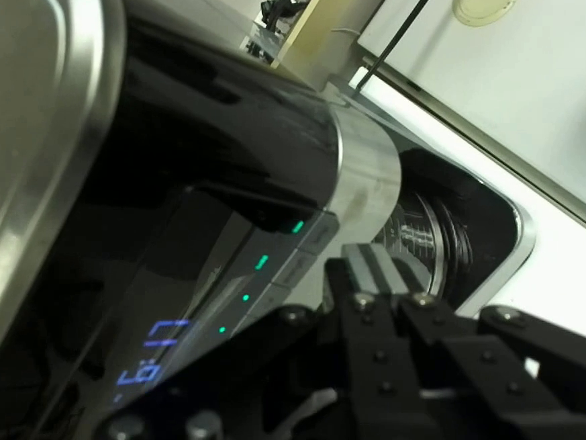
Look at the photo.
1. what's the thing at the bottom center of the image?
It's the black gripper mechanism, with visible screws and joints.
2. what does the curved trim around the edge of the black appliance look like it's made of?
It looks like brushed metal, probably stainless steel.
3. I need the depth offset of the spot at (501, 246) relative to the spot at (285, 107), please. I need it in millimetres.
about 196 millimetres
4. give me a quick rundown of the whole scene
A close-up, tilted view of a glossy black and silver appliance that looks like a coffeemaker, with a lit blue display and green indicator lights. A black gripper is in front of it at the bottom, and there are white surfaces and a dark cord toward the upper right.
